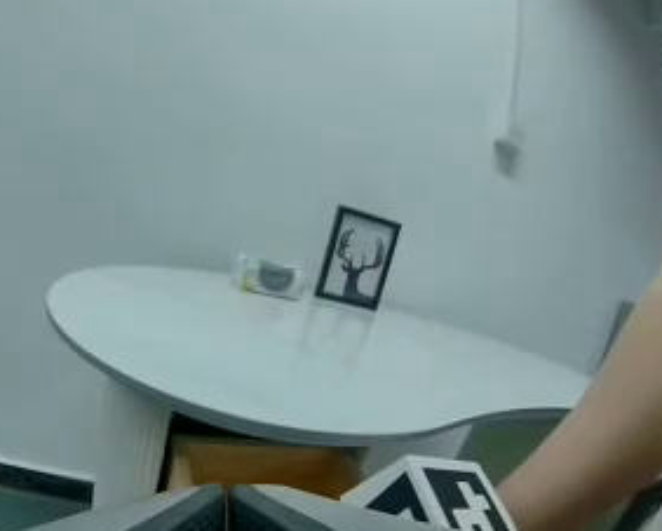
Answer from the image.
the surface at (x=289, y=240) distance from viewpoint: 33.8 inches.
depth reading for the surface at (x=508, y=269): 45.3 inches.
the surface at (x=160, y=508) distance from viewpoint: 2.9 inches.
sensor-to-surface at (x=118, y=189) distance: 27.0 inches.
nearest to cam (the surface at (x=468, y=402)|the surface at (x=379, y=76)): The surface at (x=468, y=402).
